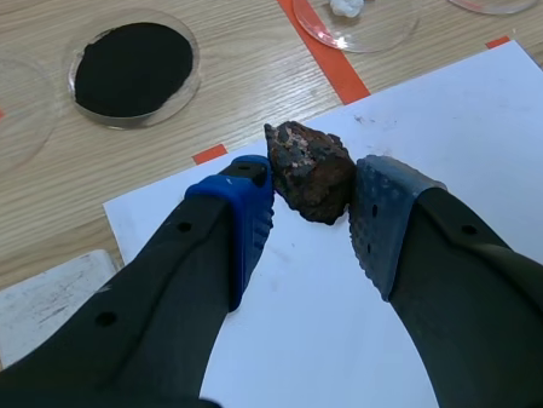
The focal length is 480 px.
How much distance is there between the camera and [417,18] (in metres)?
0.333

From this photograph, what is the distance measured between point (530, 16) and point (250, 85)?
214 millimetres

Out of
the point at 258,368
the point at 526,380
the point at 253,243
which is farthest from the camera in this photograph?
the point at 258,368

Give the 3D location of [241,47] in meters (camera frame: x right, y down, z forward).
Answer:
(-0.020, -0.106, 0.318)

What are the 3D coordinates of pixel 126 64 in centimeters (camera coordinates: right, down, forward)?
(-9.5, -9.1, 30.6)

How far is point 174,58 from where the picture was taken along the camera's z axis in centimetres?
30.9

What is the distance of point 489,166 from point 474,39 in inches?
4.02

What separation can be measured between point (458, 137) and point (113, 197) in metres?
0.212

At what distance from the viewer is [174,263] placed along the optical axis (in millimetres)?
91

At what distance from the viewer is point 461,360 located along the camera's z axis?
98 mm

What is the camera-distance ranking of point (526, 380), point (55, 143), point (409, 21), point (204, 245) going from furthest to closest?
point (409, 21)
point (55, 143)
point (204, 245)
point (526, 380)

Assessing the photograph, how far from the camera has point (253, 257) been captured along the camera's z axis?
135 mm

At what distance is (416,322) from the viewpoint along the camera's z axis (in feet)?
0.386

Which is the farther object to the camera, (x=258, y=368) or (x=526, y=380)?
(x=258, y=368)

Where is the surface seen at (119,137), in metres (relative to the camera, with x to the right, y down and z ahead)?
(-0.093, -0.041, 0.288)

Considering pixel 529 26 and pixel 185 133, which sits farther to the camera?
pixel 529 26

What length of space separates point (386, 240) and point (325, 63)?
0.215 m

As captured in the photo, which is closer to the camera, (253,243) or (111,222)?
(253,243)

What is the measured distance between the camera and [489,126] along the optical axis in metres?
0.299

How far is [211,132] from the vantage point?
0.291 metres

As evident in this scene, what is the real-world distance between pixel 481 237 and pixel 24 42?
323 mm

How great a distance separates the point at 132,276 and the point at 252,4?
0.292 m

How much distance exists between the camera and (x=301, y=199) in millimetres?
148
